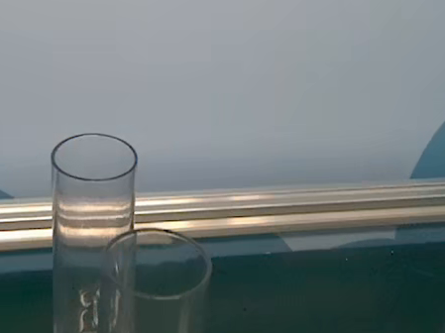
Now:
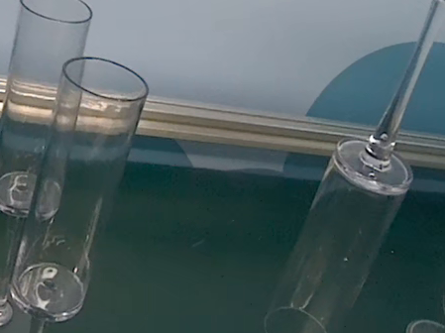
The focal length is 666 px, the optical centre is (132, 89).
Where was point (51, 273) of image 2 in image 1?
out of view
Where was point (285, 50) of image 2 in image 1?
[376, 107]
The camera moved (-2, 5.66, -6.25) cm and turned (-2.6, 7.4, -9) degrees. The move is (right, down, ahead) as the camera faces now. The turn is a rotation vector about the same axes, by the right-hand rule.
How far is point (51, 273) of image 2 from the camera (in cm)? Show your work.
In image 1: out of view, so can't triangulate
Depth by eye ≈ 37.7 cm
